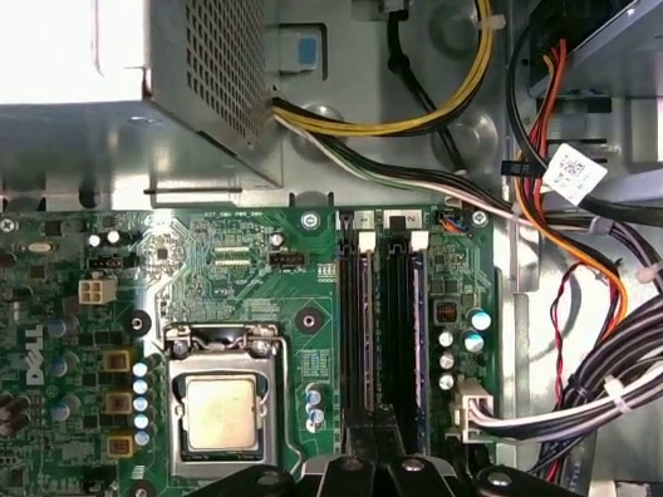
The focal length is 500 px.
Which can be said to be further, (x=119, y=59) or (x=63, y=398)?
(x=63, y=398)

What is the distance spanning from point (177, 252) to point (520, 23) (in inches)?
7.10

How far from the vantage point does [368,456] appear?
4.71 inches

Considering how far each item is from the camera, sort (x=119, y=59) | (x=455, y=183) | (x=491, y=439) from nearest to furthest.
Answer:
1. (x=119, y=59)
2. (x=491, y=439)
3. (x=455, y=183)

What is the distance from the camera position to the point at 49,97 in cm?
7.4

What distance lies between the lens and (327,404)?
21.5cm

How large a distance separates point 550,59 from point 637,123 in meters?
0.070

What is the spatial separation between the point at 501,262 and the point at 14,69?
192 mm

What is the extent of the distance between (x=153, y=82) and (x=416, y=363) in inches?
6.25

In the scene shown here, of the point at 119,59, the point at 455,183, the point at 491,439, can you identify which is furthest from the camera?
the point at 455,183

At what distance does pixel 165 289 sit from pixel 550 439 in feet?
0.524

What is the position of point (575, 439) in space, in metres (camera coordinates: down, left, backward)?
(0.061, -0.077, -0.156)

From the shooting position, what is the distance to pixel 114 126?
0.092m

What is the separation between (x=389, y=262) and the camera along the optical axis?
0.208 metres

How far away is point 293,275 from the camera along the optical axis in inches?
8.48

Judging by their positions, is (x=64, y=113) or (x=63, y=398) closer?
(x=64, y=113)

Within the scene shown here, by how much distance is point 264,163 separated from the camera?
0.585ft

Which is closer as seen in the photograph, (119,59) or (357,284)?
(119,59)

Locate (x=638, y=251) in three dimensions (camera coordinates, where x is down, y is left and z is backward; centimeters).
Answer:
(0.1, -11.0, -17.4)

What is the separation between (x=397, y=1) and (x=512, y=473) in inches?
7.55

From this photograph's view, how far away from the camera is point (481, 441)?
192mm

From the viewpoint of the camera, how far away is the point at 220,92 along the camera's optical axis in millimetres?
117

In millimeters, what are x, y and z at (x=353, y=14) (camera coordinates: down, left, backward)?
(-106, -10, -221)
